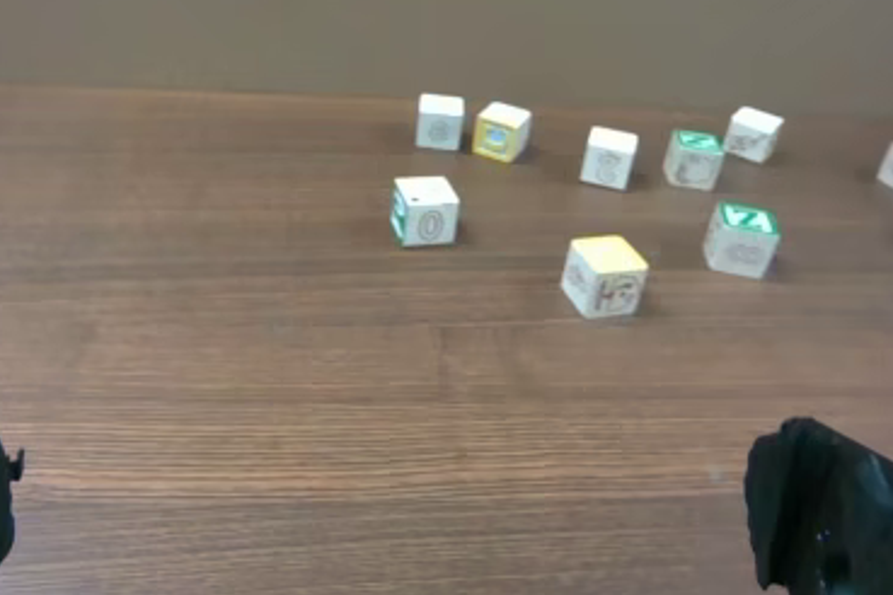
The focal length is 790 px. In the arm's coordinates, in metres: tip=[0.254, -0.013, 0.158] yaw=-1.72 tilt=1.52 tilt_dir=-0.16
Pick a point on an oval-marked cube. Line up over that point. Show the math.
Oval-marked cube: pixel (608, 267)
Going straight down, the gripper lands: below the image
Offset right in the image: about 0.124 m
Offset up in the image: about 0.259 m
Image right, in the arm's axes = (cos(yaw), sin(yaw)) = (cos(-1.72), sin(-1.72)) = (-0.149, -0.989)
Image up, in the arm's axes = (-sin(yaw), cos(yaw)) = (0.989, -0.149)
Move = offset right * image right + offset up * image up = 0.124 * (-0.149, -0.989) + 0.259 * (0.989, -0.149) = (0.238, -0.161) m
Goal = tip + move = (0.254, -0.013) + (0.238, -0.161) = (0.492, -0.174) m
Length of the move = sqrt(0.238^2 + (-0.161)^2) = 0.287 m
Already lined up (within 0.02 m)? 0.287 >= 0.02, so no
